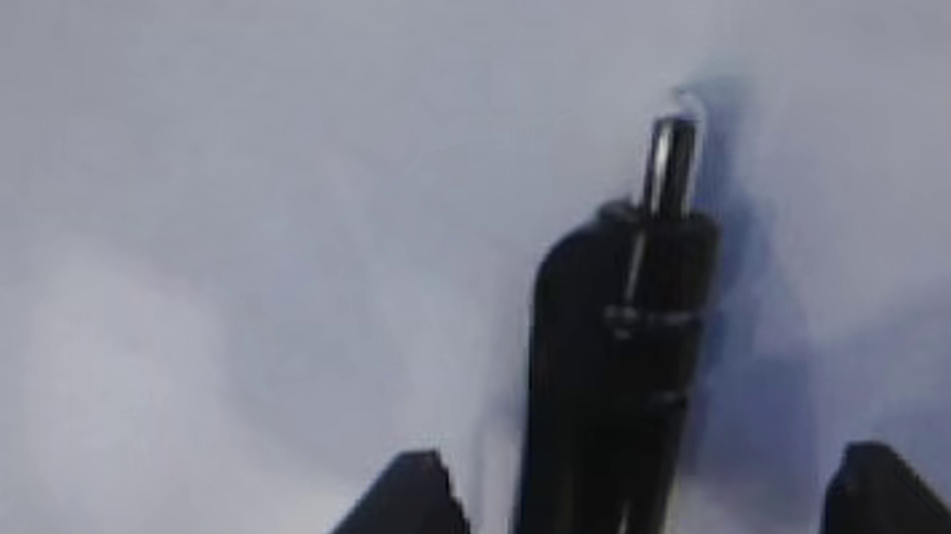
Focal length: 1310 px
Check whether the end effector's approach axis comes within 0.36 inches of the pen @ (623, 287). no
